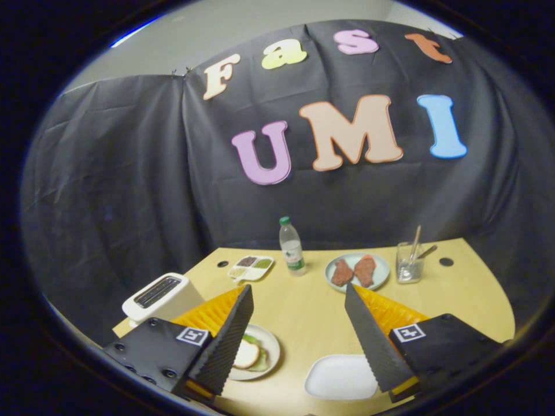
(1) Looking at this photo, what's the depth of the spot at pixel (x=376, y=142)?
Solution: 53.3cm
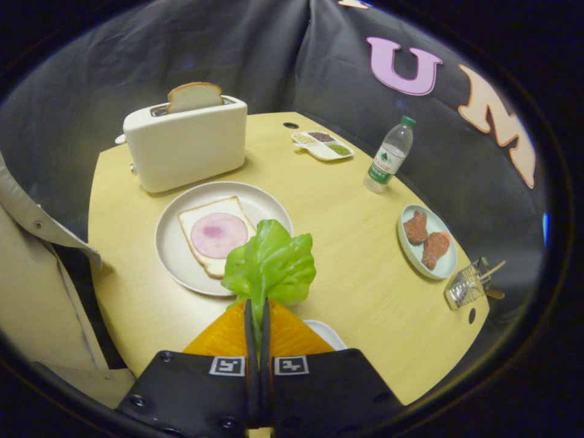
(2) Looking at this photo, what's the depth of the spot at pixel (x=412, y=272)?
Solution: 32.3cm
